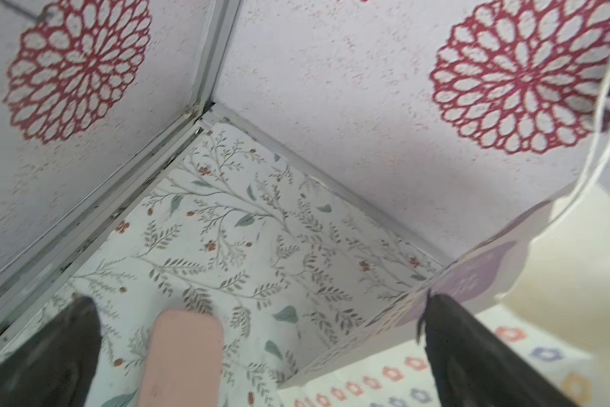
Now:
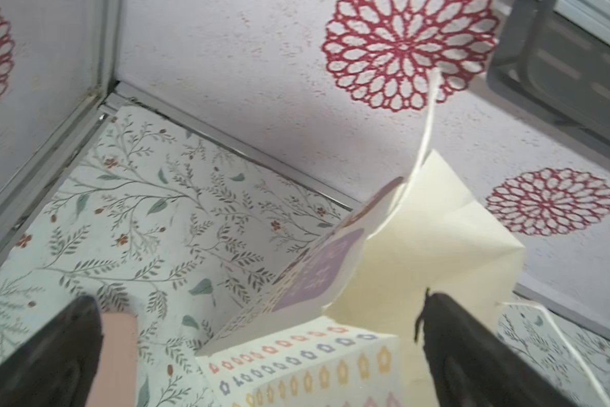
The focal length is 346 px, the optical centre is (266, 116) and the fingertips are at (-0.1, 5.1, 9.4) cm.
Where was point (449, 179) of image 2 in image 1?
out of view
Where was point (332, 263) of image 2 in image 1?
[479, 273]
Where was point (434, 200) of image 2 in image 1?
[589, 235]
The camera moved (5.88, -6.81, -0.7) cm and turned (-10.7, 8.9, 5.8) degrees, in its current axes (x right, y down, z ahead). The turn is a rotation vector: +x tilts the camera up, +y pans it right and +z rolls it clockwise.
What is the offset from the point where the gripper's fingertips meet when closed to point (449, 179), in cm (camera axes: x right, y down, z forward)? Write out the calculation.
In image 1: out of view, so can't triangulate
Depth ≈ 28.9 cm
Right of the camera ≈ 15.4 cm
Down from the camera ≈ 4.9 cm
From the fingertips = (right, down, depth) − fingertips = (15.4, 4.9, 28.9) − (-0.1, 5.1, 9.4) = (15.5, -0.2, 19.5) cm
Would closing now pinch that exact spot? no
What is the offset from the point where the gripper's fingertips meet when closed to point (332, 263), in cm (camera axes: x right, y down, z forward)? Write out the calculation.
In image 1: (479, 273)
Lens distortion: small
With the camera's turn undone = (479, 273) rotated by (10.7, -8.9, -5.8) degrees = (411, 175)
Parallax in y = 175 − 263 = -88 px
Pixels from centre = 175 − 116 = 59 px
Depth = (focal length × move down − pixels from centre × move ahead) ÷ parallax = (346 × (-6.81) − 59 × (-0.7)) ÷ (-88) = (-2356.26 − (-41.3)) ÷ (-88) = -2314.96 ÷ (-88) = 26.3 cm
Right of the camera ≈ 5.1 cm
Down from the camera ≈ 10.5 cm
From the fingertips = (right, down, depth) − fingertips = (5.1, 10.5, 26.3) − (-0.1, 5.1, 9.4) = (5.2, 5.4, 16.9) cm
Would closing now pinch that exact spot? no
